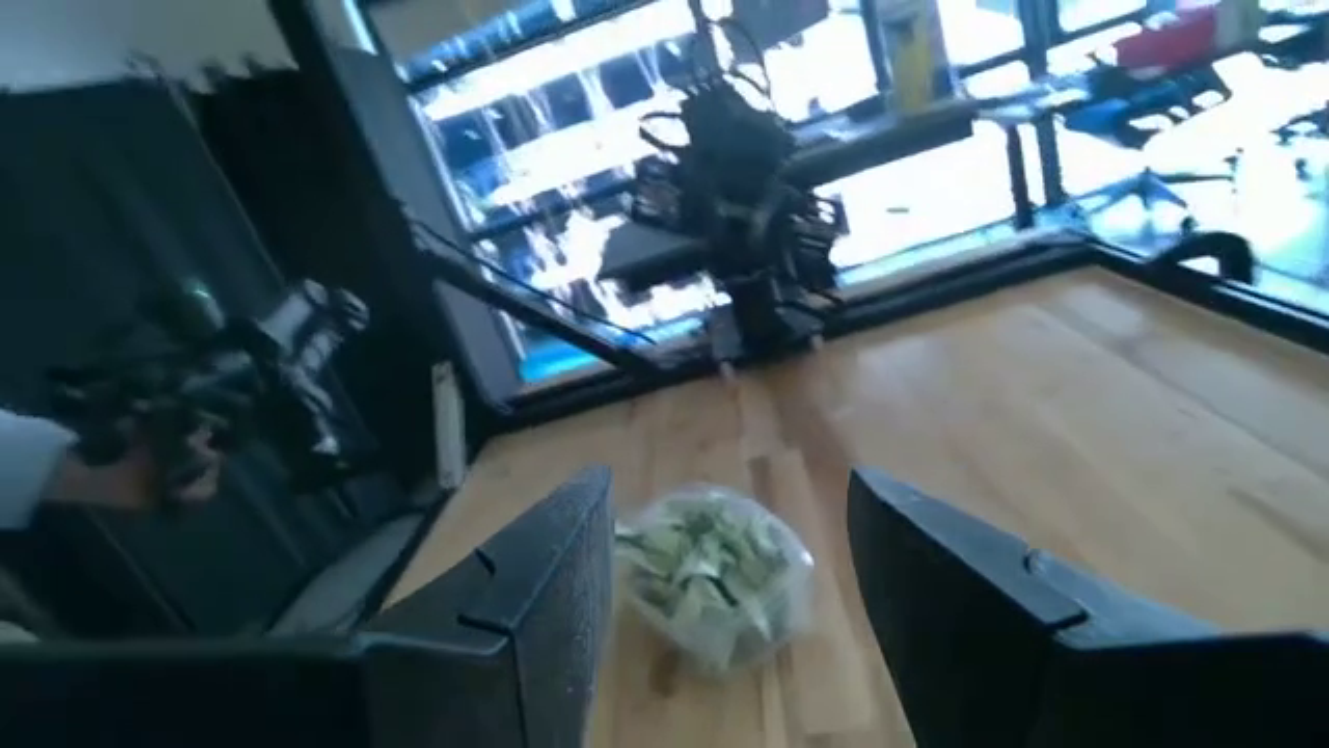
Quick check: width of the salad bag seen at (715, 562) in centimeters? 11.7 cm, roughly.
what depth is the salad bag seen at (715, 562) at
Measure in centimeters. Somewhere near 38.0 cm.
